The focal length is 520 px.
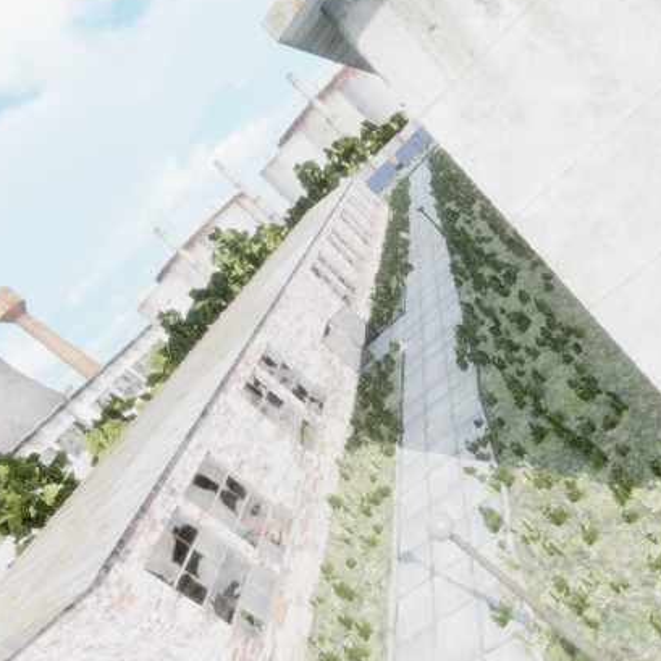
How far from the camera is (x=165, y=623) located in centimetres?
1063

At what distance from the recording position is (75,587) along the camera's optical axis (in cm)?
1038

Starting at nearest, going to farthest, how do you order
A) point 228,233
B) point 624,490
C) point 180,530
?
point 624,490 < point 180,530 < point 228,233

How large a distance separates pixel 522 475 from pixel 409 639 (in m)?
3.74

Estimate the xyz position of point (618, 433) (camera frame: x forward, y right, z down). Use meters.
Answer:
(9.04, 5.34, 1.91)

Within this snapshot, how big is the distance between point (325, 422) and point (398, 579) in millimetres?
8076

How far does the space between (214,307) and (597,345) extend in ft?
147

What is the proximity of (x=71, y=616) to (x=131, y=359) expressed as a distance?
5654cm

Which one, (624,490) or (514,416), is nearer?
(624,490)

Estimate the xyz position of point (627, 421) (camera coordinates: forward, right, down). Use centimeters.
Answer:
(905, 554, 168)

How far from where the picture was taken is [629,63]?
433 centimetres

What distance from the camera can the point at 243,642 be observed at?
11418 mm

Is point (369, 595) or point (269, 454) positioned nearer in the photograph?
point (369, 595)

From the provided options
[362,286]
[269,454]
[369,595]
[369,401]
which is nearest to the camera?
[369,595]

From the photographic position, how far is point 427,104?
188 inches

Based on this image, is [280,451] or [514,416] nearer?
[514,416]

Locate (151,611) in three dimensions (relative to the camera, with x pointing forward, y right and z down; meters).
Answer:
(10.59, -3.33, 5.34)

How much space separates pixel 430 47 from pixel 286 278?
19.9 meters

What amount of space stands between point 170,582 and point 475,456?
16.9m

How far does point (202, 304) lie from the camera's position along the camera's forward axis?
5484 cm

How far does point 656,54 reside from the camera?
427 centimetres

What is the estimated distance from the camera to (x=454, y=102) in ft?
15.5

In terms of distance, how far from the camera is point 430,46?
4.56 meters
